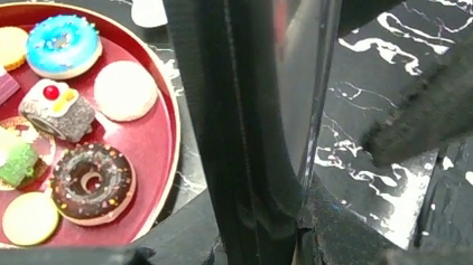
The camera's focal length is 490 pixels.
I'd like the distance from the camera to the chocolate doughnut located at column 93, row 206. Use centimetres. No need to be exact.
Somewhere near 39 cm.
Find the true width of the chocolate doughnut located at column 93, row 206. Use centimetres. No need to be exact.
Just about 7 cm.
Where along the depth axis is the blue doughnut located at column 64, row 44, counting from the camera? Use centimetres. No need to be exact.
About 46 cm from the camera.
